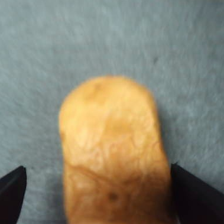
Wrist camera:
Pointing the fingers straight at the potato @ (114, 171) calls for a shift of 0.5 centimeters to the right and 1.5 centimeters up.
From where the picture was taken, the potato @ (114, 171) is about 10.0 centimeters away.
